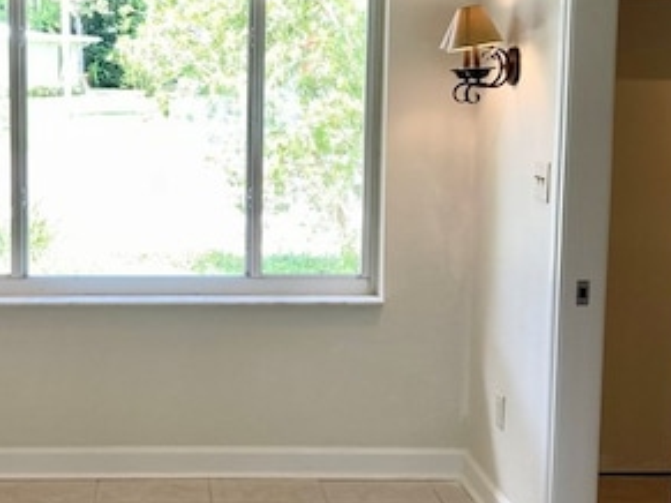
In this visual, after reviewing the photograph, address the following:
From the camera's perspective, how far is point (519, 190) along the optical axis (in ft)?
10.3

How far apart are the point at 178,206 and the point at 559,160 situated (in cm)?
141

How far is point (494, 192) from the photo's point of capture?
133 inches

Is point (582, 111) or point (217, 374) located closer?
point (582, 111)

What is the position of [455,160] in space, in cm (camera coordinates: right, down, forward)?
(43, -34, 358)

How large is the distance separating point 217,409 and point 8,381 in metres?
0.80

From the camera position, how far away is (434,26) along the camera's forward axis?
349 centimetres

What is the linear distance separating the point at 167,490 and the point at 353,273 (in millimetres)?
1077

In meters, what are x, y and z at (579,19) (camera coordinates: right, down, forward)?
(0.67, -0.65, 2.73)

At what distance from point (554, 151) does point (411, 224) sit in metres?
0.84

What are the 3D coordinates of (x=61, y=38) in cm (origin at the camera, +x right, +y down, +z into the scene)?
(-101, -79, 333)

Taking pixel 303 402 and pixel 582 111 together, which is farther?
pixel 303 402

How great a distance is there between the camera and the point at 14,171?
3353mm

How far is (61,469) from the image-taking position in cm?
349

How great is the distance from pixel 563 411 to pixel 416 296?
0.86 m

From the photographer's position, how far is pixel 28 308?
132 inches

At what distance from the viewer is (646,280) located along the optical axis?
3.79m

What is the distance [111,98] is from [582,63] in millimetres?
1646

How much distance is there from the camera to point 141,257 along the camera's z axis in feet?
11.5

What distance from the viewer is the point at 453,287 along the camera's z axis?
3.66 metres
